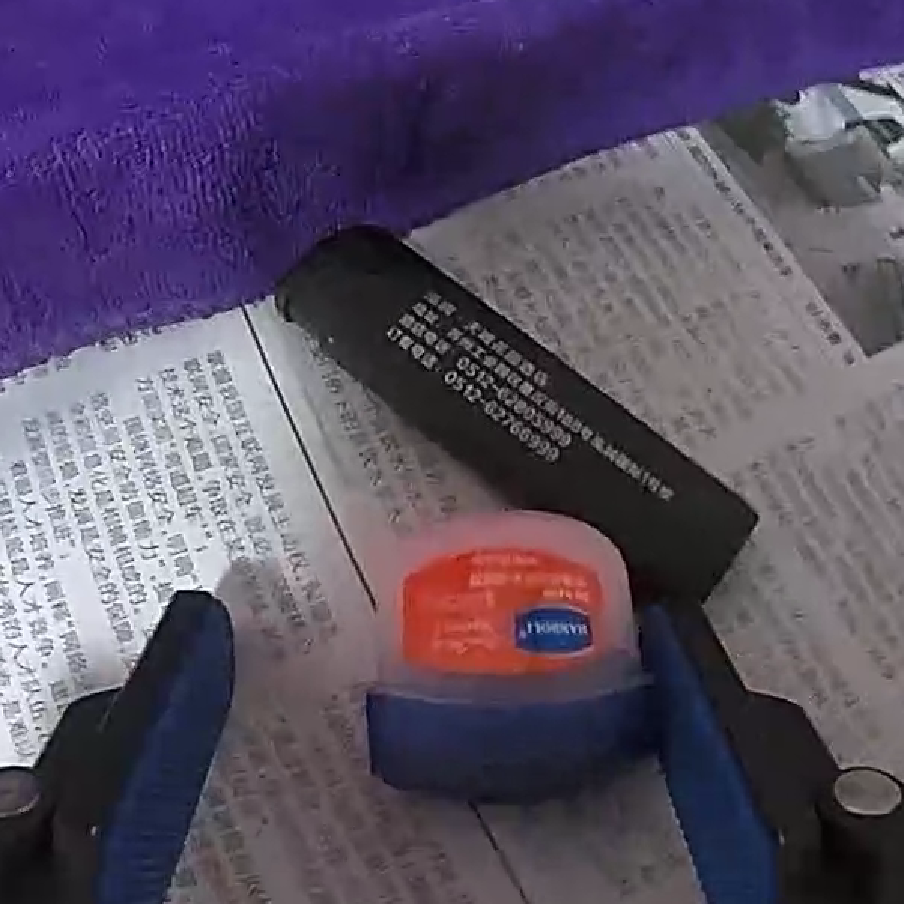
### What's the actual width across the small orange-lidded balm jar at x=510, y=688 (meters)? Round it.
about 0.03 meters

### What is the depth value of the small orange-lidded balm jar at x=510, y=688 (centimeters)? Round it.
about 10 centimeters

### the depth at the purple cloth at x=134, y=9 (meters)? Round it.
about 0.18 meters

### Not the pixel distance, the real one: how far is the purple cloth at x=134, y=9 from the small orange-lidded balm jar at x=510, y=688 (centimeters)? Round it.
about 16 centimeters

